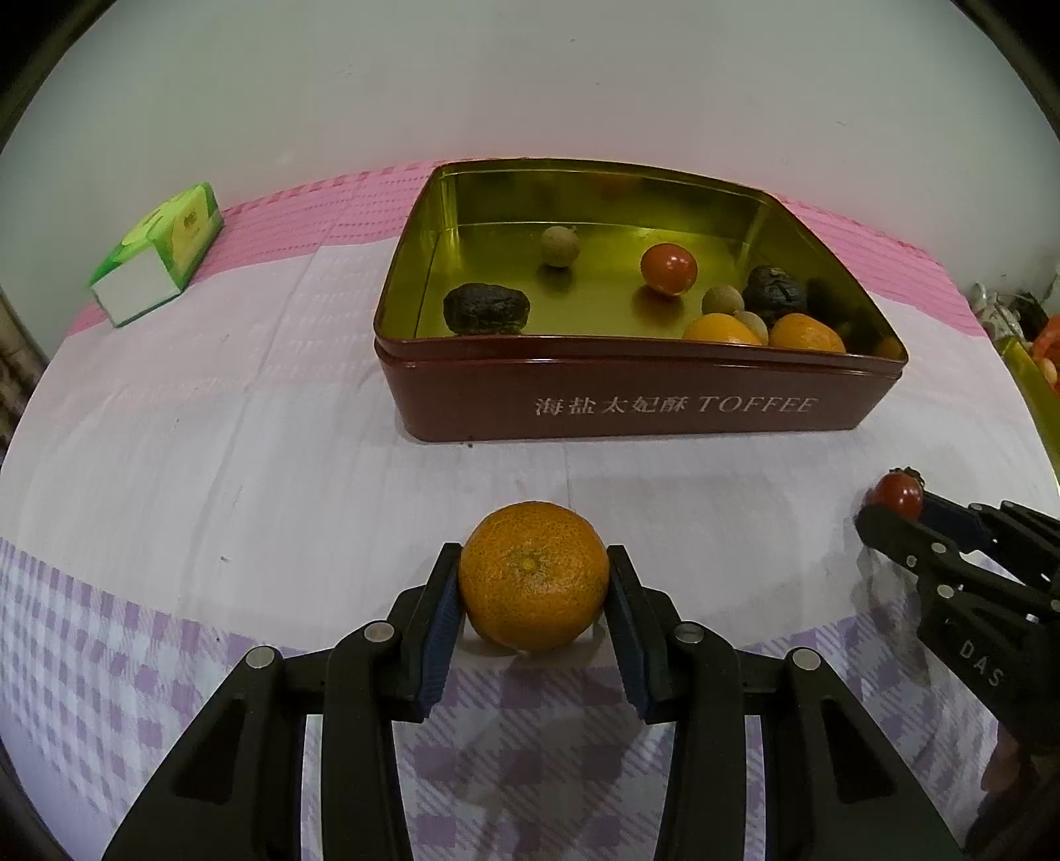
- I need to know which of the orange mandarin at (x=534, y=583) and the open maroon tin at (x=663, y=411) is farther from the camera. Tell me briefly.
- The open maroon tin sits farther back.
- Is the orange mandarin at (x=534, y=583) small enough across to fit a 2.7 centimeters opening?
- no
